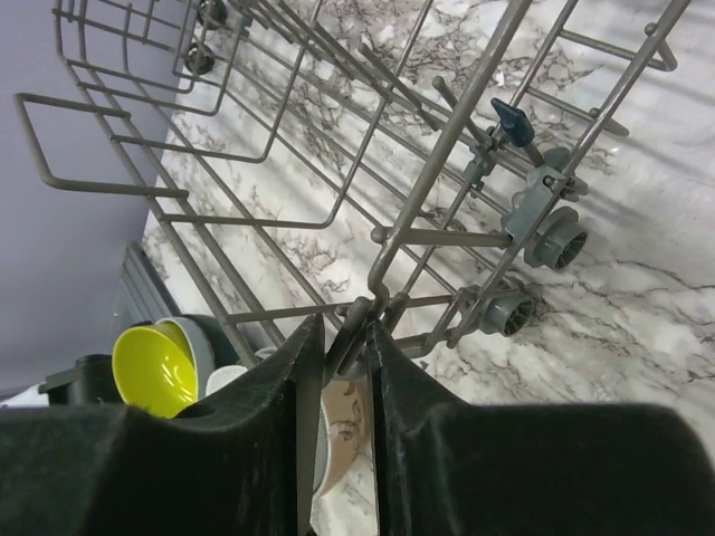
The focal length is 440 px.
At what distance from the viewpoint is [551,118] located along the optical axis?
24.9 cm

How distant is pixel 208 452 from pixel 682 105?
0.253 metres

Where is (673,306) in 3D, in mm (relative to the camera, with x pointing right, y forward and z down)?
(151, 209, 17)

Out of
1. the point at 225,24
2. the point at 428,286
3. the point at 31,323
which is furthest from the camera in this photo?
the point at 31,323

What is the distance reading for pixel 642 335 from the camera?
21.8 centimetres

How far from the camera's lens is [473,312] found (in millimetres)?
203

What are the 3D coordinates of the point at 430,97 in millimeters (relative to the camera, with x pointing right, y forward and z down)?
(49, 307, -122)

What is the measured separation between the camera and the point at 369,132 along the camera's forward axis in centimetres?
33.5

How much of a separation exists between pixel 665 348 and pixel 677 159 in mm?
92

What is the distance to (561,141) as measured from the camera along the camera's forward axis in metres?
0.246

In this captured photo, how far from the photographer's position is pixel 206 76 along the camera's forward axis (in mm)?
532

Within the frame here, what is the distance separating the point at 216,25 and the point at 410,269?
38.1 centimetres

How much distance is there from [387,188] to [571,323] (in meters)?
0.163

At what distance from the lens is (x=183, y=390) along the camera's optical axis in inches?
17.73

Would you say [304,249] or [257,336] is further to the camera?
[257,336]

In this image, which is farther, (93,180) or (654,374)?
(93,180)

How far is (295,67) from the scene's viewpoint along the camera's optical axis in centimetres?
37.9
